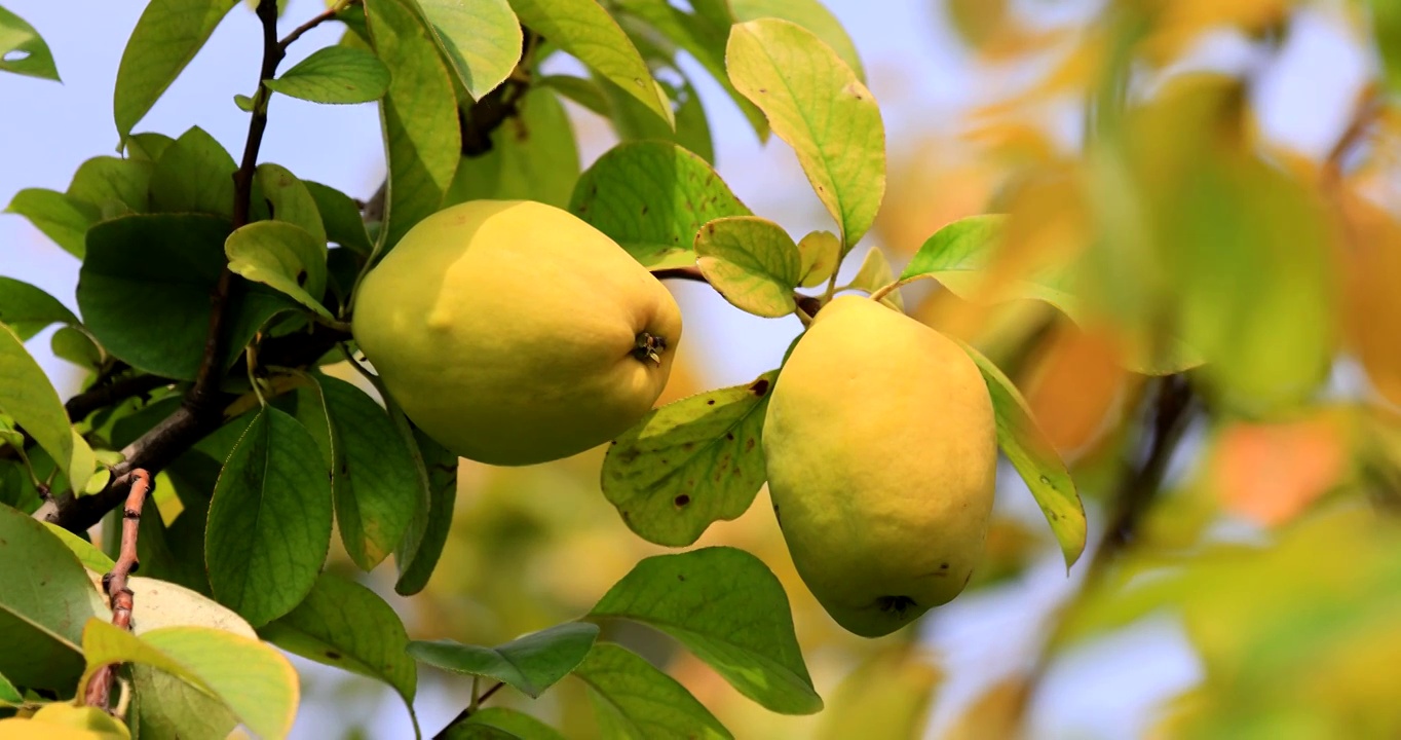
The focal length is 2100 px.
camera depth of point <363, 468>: 62 cm
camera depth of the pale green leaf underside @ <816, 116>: 61 cm
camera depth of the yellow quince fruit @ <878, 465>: 54 cm
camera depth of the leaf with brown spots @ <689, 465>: 64 cm
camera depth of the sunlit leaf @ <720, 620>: 64 cm
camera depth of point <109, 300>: 63 cm
